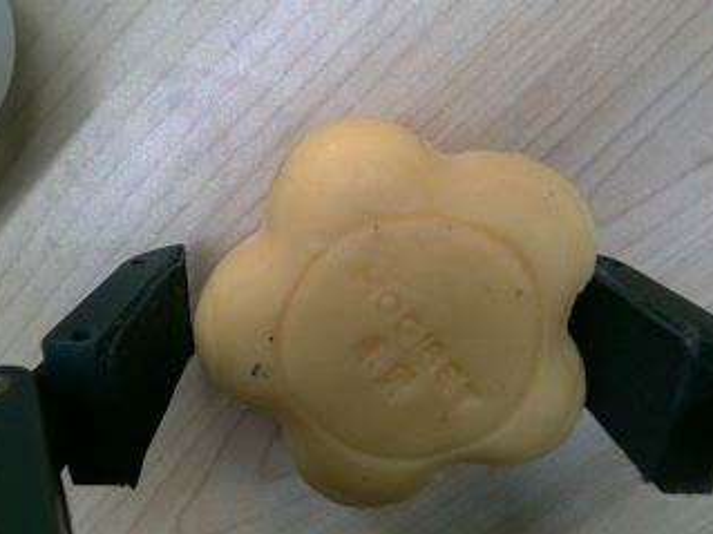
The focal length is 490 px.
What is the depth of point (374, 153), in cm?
6.4
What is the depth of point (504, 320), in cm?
6.6
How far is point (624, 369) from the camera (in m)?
0.07
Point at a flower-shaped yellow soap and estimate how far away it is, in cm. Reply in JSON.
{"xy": [381, 318], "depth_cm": 6.6}
